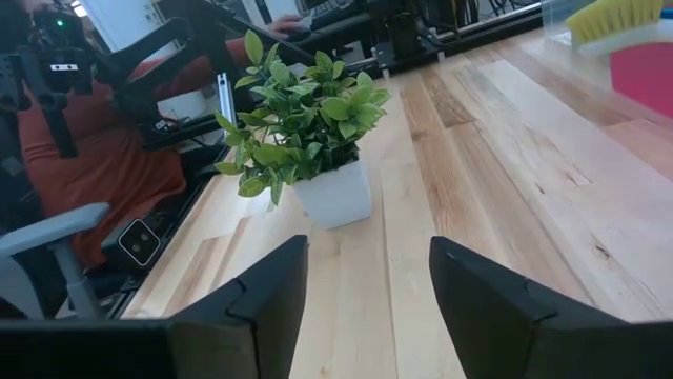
Q: Find the depth of the surface at (143, 232). (Unit: centimeters) Round it.
A: roughly 42 cm
Q: Estimate the distance from the camera to the surface at (481, 307). (Unit: centimeters) Round it.
A: roughly 8 cm
Q: What is the depth value of the surface at (558, 181) in centimeters? Round it.
A: roughly 28 cm
Q: Could you check if the surface at (567, 172) is closer to the camera than 10 cm? Write 1 for yes and 0 for no.
A: 0
Q: Which one is less deep in the scene, the surface at (431, 43) or the surface at (252, 51)?
A: the surface at (252, 51)
